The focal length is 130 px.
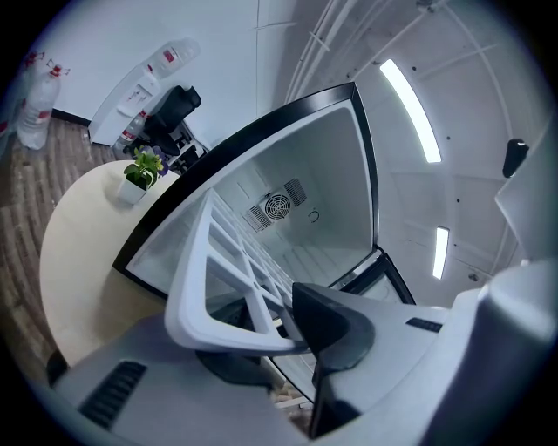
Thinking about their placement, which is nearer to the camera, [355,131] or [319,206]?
[355,131]

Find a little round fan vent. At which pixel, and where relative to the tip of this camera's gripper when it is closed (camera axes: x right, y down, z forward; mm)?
(276, 207), offset (-16, -96, 287)

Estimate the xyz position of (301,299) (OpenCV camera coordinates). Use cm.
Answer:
(1.6, 5.7, 8.7)

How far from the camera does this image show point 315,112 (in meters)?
0.124

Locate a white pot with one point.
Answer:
[138,178]

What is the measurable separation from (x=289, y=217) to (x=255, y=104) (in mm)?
3348

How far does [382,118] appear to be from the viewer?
1.705 meters

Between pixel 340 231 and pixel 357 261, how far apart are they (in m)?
0.123

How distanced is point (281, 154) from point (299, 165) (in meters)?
0.064

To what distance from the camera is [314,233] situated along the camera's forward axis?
0.483 metres

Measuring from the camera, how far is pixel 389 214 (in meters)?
2.970

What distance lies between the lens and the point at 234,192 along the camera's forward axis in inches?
13.40

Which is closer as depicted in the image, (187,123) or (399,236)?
(187,123)

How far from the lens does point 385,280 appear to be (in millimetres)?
284

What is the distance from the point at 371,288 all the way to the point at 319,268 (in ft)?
0.521

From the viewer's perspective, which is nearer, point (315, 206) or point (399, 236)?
point (315, 206)

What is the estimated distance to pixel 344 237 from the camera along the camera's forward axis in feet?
1.322

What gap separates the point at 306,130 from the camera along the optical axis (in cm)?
24.2

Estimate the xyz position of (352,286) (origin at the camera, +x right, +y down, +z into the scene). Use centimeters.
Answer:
(19.3, 17.0, 30.1)
